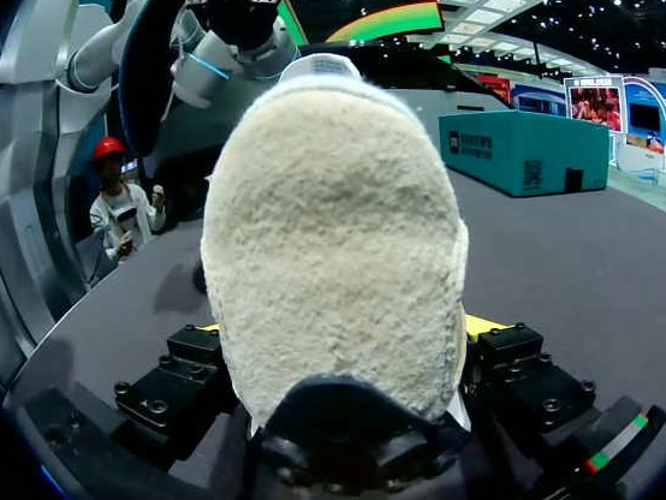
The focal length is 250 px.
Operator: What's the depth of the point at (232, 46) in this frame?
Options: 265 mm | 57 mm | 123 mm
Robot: 265 mm
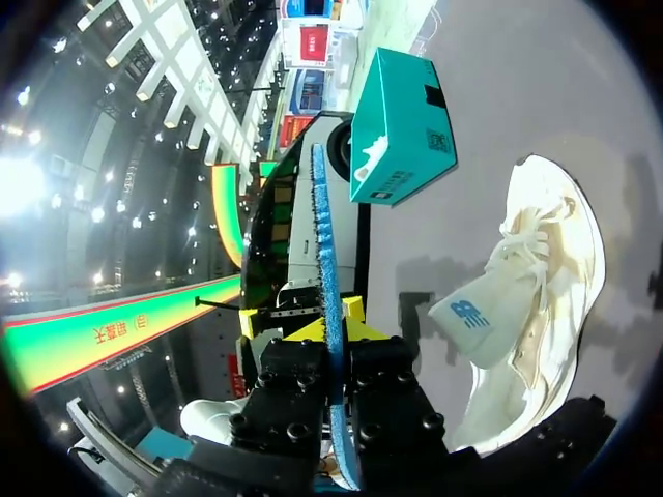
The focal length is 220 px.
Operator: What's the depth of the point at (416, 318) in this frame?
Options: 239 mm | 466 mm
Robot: 466 mm
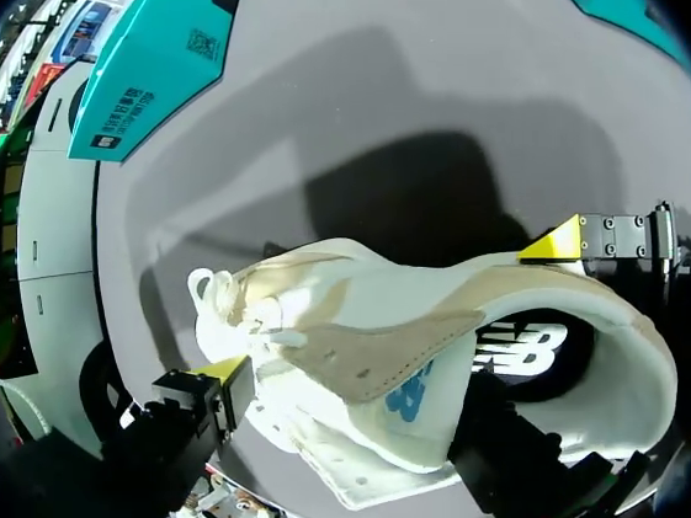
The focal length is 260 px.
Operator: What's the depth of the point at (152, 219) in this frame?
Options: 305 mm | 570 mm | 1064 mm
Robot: 305 mm
